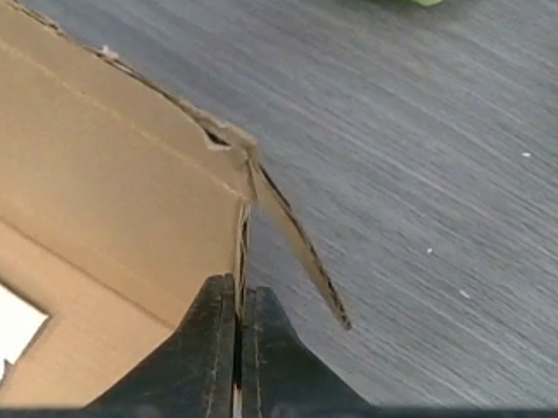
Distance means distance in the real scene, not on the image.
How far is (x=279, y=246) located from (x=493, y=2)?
14.2 cm

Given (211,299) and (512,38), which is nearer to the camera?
(211,299)

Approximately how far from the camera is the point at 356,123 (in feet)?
0.936

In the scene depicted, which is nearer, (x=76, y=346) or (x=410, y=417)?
(x=410, y=417)

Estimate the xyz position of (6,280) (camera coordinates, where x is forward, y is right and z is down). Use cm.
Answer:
(26.0, -10.7, 2.8)

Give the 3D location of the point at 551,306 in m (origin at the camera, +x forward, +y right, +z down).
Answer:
(0.268, 0.107, 0.038)

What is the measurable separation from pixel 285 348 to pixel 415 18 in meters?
0.227

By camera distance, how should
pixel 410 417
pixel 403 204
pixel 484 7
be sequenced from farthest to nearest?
pixel 484 7
pixel 403 204
pixel 410 417

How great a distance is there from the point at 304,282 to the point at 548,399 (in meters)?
0.103

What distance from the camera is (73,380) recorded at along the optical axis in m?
0.254

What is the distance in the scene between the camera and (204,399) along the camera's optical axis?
0.082 metres

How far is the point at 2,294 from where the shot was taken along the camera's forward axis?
0.255 meters

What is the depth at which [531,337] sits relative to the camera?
265mm

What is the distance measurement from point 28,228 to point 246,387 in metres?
0.192

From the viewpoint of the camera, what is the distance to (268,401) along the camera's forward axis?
82 millimetres

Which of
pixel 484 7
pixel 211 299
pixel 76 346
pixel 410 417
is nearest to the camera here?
pixel 410 417

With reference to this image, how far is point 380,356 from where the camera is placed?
263 millimetres

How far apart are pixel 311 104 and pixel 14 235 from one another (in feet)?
0.434

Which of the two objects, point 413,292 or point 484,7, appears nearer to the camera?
point 413,292

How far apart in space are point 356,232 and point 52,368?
0.427 feet

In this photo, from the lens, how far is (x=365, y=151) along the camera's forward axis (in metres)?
0.283

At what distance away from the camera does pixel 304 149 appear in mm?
283

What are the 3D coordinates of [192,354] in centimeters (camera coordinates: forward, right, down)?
(9.9, -1.3, 2.2)
